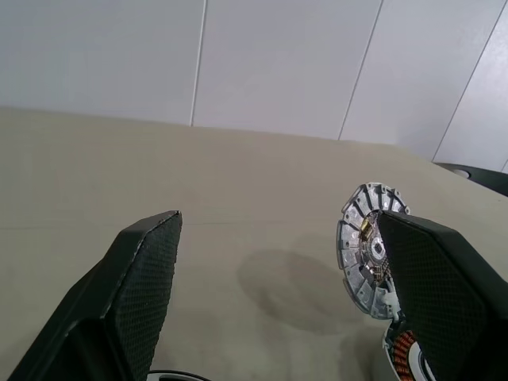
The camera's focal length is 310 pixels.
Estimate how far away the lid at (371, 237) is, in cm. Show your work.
Physical size ≈ 8.8 cm
Opposite edges: (364, 312), (377, 182)
Size in the image = √((377 − 364)² + (312 − 182)²) = 131 px
Distance = focal length × physical size / size in the image = 310 × 8.8 / 131 = 20.8 cm
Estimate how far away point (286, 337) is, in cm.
21.1
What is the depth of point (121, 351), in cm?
6.1
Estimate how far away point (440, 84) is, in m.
0.854
